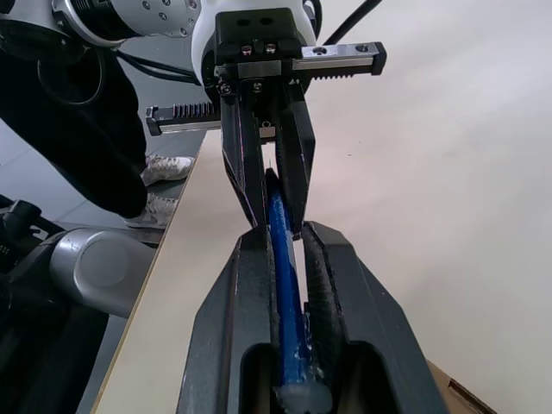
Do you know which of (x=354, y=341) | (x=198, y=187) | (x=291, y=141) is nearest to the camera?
(x=354, y=341)

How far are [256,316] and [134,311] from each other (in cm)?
21.1

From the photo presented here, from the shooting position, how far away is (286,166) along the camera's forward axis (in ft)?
0.429

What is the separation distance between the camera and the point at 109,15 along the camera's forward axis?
24.4cm

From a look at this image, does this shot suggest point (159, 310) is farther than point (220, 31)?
Yes

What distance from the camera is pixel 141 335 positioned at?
23.3 centimetres

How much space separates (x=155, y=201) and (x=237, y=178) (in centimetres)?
98.9

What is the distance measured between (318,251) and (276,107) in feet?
0.288

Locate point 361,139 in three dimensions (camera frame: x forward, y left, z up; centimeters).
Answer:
(28.6, -7.7, 5.7)

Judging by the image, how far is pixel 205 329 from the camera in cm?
6.3

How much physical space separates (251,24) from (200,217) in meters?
0.164

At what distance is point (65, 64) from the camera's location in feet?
0.912

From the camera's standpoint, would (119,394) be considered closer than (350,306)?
No

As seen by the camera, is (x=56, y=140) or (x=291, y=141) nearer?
(x=291, y=141)

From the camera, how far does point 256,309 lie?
6.4 centimetres

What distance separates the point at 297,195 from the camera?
120 millimetres

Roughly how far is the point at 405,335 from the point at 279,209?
0.062m

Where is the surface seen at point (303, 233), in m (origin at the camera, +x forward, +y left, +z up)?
(0.095, -0.009, -0.007)

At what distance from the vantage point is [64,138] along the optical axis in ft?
2.676

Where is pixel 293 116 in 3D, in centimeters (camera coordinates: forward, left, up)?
(14.1, -1.0, 3.8)

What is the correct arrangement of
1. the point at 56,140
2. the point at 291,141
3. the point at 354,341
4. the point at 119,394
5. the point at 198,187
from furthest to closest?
the point at 56,140, the point at 198,187, the point at 119,394, the point at 291,141, the point at 354,341

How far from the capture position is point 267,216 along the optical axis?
4.54 inches
